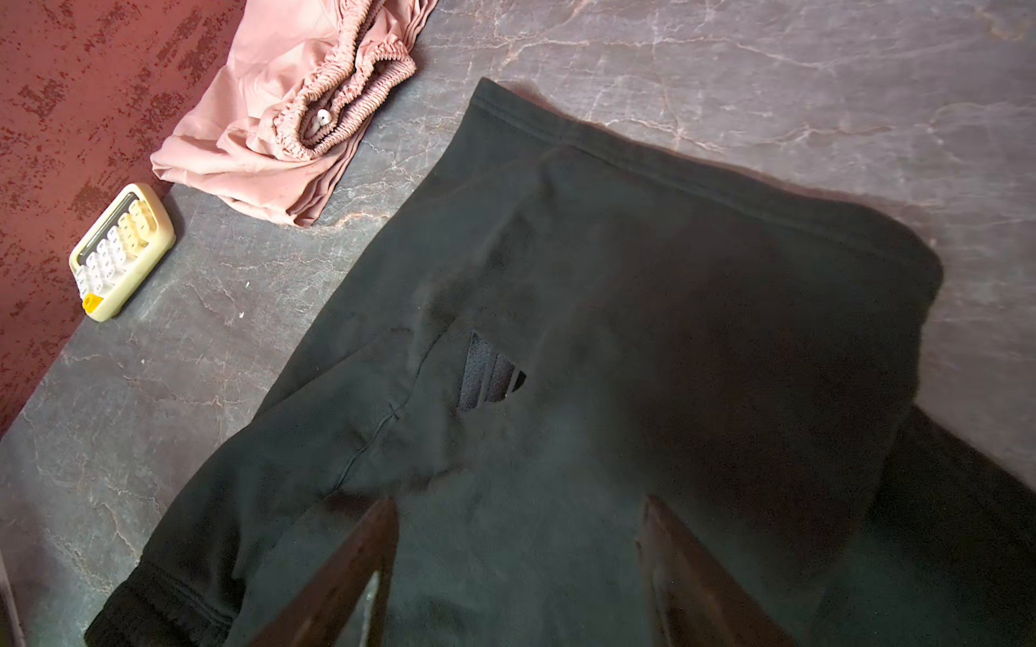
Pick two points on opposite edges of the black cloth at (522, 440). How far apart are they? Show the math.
Actual size ≈ 33.4 cm
Edges: (288, 362), (852, 551)
Apparent size = √((852 - 288)² + (551 - 362)²) = 595 px
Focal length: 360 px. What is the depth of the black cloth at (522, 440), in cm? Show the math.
Depth = focal length × actual size / apparent size = 360 × 33.4 / 595 = 20.2 cm
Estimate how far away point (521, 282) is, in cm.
22.0
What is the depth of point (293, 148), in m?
0.332
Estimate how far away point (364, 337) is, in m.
0.255
